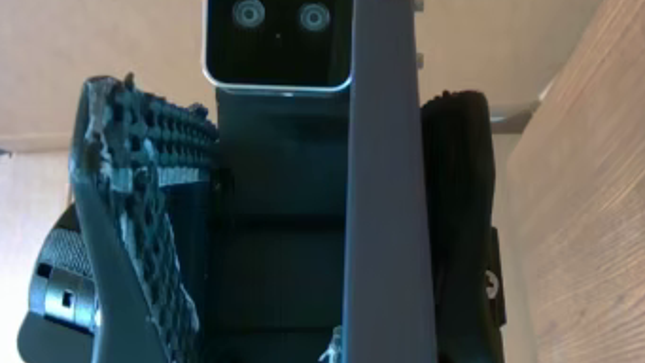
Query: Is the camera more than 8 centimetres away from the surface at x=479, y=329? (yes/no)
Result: yes
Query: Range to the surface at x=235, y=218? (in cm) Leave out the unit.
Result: 16.2
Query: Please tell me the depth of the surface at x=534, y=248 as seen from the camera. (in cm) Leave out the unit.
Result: 78.4
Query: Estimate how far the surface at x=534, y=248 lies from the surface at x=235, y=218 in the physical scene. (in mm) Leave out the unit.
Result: 696
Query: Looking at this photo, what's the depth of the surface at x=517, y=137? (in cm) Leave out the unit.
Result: 84.0
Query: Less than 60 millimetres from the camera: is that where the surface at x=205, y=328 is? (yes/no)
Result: no
